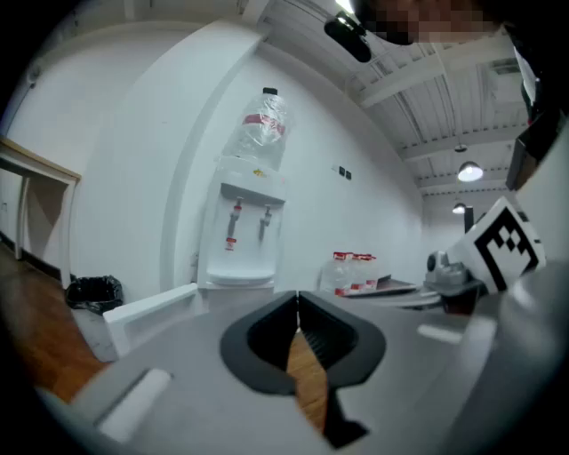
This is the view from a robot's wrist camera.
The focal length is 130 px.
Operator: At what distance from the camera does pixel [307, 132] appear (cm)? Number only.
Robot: 108.8
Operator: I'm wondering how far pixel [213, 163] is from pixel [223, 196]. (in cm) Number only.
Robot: 50.4
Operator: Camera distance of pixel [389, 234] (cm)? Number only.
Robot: 194.0
